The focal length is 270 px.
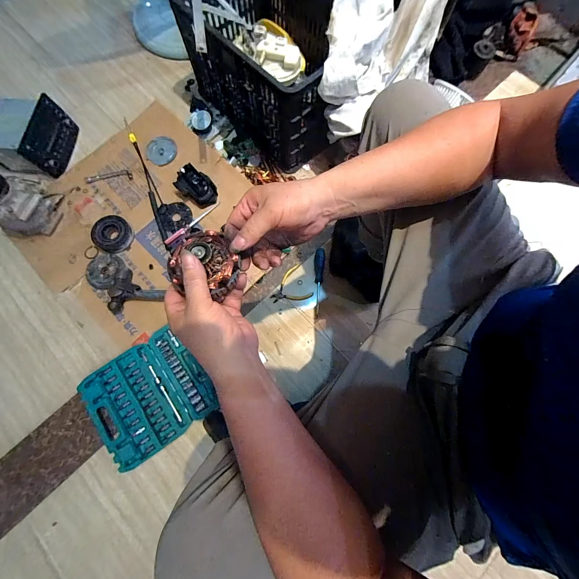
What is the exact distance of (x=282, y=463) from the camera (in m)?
0.23

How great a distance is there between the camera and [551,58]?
1027 mm

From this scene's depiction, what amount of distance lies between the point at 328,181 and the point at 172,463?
0.76 meters

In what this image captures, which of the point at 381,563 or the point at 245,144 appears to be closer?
the point at 381,563

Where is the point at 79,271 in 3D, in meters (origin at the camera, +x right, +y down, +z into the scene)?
(-0.623, -0.053, 0.811)

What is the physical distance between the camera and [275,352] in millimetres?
740

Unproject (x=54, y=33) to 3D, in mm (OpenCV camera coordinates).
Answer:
(-914, -997, 1066)

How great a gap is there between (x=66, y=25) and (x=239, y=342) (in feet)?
5.21

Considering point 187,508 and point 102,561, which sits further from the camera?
point 102,561

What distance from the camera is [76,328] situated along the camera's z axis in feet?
2.53

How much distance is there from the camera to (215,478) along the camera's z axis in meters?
0.30

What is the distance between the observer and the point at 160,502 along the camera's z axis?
0.66 m

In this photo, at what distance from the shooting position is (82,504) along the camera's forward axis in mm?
688

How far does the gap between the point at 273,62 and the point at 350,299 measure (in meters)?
0.63

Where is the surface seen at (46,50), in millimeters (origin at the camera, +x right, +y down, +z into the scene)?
(-939, -925, 1058)

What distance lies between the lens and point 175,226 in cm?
81.8

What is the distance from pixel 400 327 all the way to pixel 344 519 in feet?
0.81

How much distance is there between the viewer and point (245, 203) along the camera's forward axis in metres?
0.32

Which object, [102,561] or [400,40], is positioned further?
[400,40]

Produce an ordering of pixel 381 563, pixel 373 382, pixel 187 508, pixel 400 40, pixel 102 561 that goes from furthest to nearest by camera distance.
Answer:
pixel 400 40, pixel 102 561, pixel 373 382, pixel 187 508, pixel 381 563

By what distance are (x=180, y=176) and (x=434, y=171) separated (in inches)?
28.56

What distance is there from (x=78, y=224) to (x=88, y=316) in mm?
294

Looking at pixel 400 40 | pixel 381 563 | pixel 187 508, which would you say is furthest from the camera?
pixel 400 40
